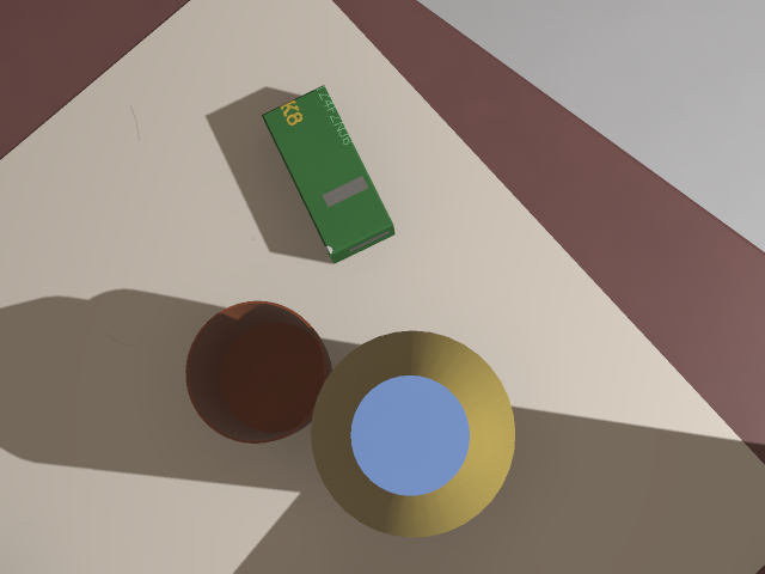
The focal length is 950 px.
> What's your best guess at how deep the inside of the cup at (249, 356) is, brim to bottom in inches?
1.8
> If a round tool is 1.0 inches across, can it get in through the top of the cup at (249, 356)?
yes
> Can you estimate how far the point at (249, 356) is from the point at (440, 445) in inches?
7.0
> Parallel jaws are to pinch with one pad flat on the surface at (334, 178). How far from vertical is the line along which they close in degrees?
0
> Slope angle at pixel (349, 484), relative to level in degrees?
60
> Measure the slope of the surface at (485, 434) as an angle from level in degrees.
60
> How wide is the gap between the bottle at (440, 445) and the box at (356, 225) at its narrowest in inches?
1.8
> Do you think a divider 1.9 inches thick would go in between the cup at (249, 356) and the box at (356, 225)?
no
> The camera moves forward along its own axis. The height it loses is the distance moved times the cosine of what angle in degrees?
8
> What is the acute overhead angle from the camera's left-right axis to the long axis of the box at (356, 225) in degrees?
64
